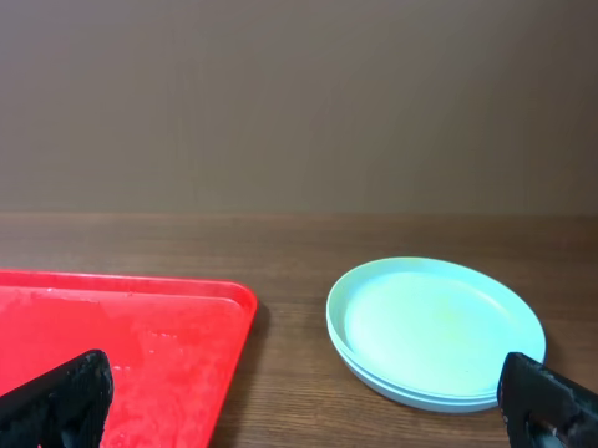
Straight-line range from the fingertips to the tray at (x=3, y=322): 0.434 m.
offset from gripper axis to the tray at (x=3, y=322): 0.304 m to the left, 0.186 m down.
